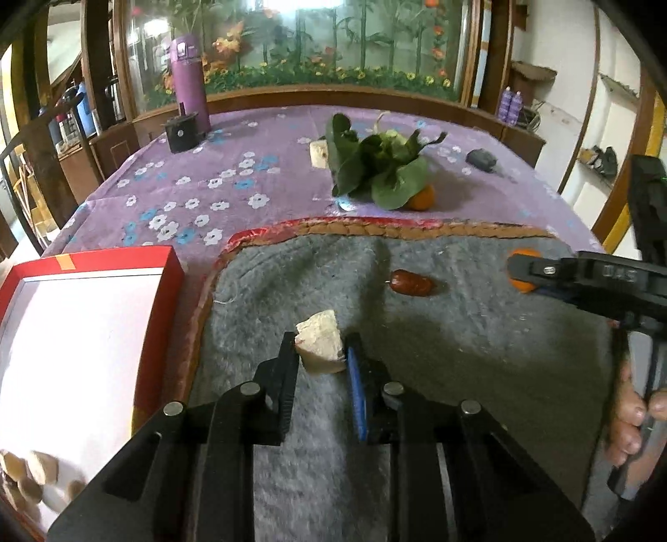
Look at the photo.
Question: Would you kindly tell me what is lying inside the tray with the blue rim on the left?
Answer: The tray's rim is actually red rather than blue, and some small pale and tan pieces are lying in it.

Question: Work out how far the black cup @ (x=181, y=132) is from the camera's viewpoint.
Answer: 34.6 cm

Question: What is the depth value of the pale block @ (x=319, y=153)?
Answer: 29.3 cm

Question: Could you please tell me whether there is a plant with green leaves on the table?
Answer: Yes, there is.

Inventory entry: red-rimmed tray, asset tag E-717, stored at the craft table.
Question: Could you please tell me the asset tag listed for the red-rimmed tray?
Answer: The asset tag listed for the red-rimmed tray is E-717.

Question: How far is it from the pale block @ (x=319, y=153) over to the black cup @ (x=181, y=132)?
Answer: 25.9 cm

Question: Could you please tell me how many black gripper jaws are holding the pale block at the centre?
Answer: Two black gripper jaws are holding it.

